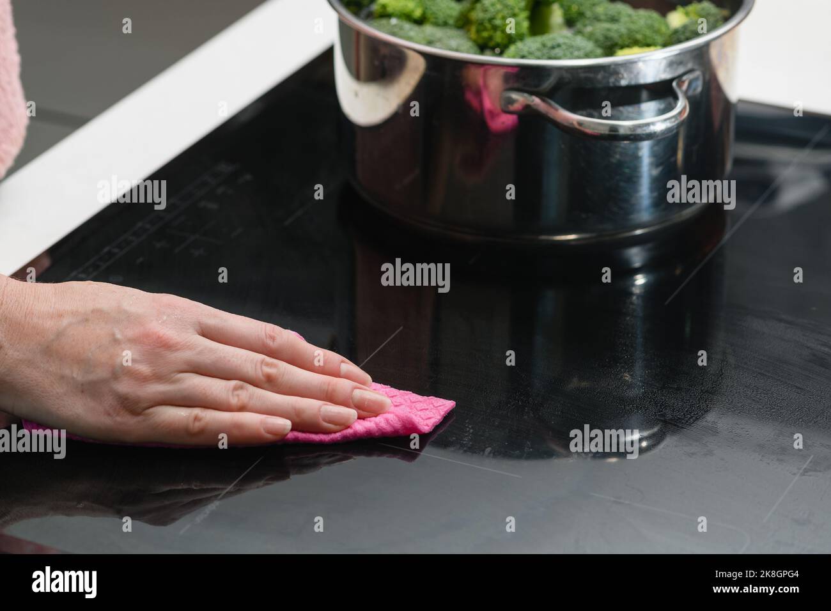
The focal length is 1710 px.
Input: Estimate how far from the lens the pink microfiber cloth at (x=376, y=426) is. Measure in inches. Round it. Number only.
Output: 31
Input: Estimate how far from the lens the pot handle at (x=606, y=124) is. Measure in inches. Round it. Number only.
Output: 33
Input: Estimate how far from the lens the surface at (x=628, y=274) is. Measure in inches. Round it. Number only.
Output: 36
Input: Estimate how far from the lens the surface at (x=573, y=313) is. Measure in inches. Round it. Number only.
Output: 34
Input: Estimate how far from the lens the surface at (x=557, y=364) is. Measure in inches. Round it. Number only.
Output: 33
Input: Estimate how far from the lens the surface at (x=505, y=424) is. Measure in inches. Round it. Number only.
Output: 31
